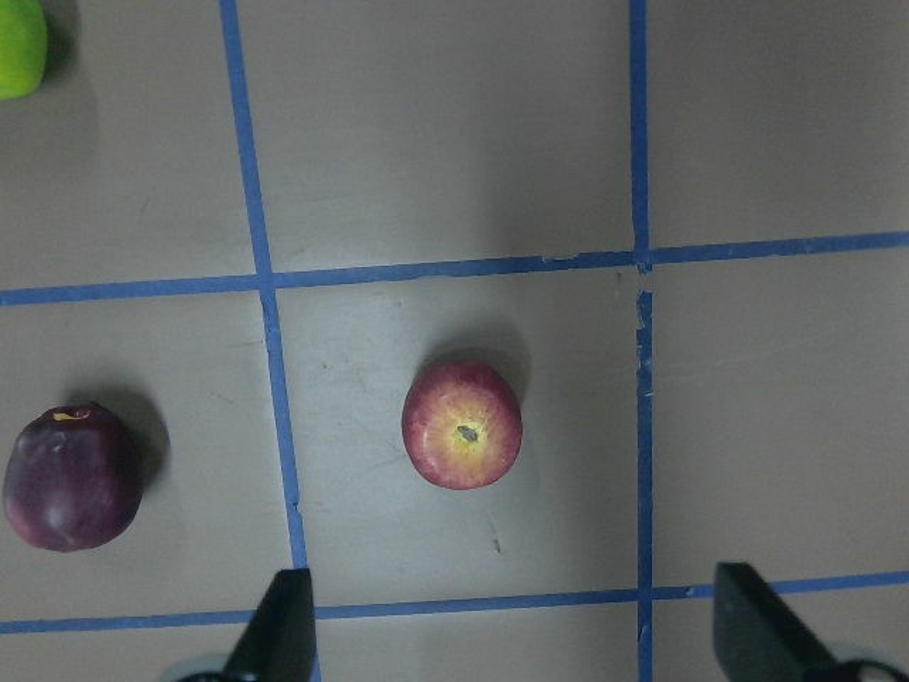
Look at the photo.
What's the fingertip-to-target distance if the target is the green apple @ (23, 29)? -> 37.8 centimeters.
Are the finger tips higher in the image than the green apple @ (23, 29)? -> No.
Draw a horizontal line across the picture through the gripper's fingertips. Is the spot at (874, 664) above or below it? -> Below.
